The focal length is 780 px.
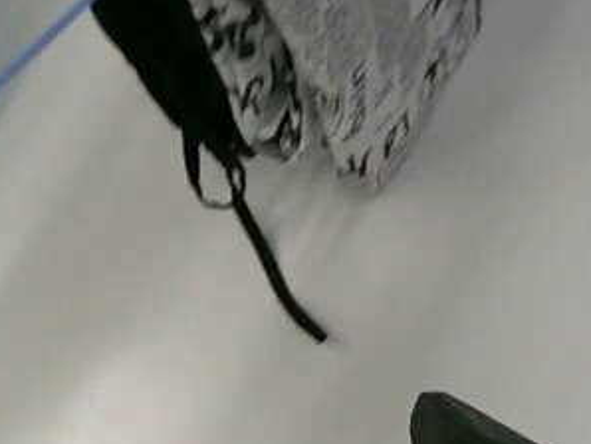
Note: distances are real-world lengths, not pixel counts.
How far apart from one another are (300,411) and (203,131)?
186 mm

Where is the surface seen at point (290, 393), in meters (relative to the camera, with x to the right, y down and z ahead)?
(-0.004, 0.112, 0.501)

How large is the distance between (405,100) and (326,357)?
0.168 m

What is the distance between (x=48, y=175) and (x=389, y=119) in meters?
0.301

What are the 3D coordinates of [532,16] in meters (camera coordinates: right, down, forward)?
(0.161, -0.139, 0.574)

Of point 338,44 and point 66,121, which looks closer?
point 338,44

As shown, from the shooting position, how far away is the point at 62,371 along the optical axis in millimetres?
549

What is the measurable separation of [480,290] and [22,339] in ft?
1.094

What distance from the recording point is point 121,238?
0.586m

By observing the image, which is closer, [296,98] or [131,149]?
[296,98]

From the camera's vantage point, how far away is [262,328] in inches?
20.69

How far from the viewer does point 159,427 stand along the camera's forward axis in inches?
20.19

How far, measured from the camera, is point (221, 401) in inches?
20.08

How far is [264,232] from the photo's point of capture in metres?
0.557

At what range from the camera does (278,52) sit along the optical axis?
413mm

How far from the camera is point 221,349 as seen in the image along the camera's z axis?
52.6cm

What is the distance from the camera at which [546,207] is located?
0.514 m

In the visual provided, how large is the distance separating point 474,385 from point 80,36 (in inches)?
17.73

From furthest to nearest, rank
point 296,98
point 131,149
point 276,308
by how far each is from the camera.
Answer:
1. point 131,149
2. point 276,308
3. point 296,98

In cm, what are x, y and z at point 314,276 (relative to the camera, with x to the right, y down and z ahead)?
(1.2, 3.8, 53.3)

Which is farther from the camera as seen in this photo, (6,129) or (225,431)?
(6,129)

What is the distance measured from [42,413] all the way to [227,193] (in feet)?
0.692

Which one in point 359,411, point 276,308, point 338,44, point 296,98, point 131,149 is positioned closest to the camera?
point 338,44
